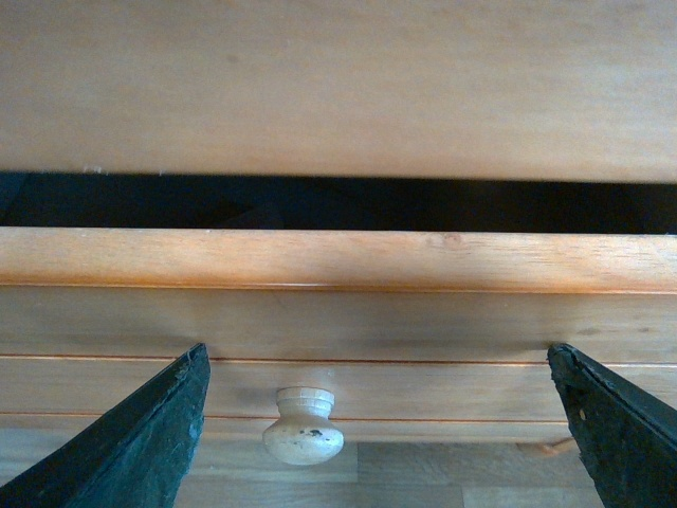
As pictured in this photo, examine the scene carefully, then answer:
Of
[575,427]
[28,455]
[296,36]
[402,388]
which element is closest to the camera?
[296,36]

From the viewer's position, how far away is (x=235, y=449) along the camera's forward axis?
43.2 cm

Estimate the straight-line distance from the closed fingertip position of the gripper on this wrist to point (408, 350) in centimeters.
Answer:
0.9

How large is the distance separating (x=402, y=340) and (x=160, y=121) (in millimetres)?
66

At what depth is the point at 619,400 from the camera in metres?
0.075

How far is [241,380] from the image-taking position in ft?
0.390

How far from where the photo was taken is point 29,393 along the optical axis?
0.128 m

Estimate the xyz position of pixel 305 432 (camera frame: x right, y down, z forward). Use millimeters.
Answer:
(-9, 45, 109)

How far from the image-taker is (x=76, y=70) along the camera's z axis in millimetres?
70

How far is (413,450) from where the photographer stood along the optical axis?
16.97 inches

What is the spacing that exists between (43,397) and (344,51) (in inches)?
5.40

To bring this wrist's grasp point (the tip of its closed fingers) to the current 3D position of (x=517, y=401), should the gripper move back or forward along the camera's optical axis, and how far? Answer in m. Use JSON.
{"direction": "forward", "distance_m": 0.025}

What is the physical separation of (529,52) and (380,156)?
0.029m

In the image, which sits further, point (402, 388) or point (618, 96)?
point (402, 388)

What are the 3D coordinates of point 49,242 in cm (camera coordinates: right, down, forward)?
(-5.3, -0.3, 7.7)

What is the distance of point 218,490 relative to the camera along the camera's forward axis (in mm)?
412

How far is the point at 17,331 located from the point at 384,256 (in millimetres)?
83

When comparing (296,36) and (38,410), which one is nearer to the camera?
(296,36)

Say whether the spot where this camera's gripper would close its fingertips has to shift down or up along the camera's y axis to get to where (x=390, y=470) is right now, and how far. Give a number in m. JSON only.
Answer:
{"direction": "down", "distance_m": 0.190}

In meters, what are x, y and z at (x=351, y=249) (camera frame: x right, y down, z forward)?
(0.002, -0.002, 0.076)

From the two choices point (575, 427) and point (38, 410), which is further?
point (38, 410)

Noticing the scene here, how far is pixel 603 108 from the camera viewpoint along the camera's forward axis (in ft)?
0.236

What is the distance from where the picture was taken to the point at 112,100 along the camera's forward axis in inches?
2.93

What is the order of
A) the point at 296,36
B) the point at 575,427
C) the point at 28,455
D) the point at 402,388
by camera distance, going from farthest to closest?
the point at 28,455 > the point at 402,388 > the point at 575,427 > the point at 296,36

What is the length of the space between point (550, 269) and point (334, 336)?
0.045 meters

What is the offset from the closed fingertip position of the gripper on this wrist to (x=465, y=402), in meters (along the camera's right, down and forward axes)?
(0.031, 0.021, 0.028)
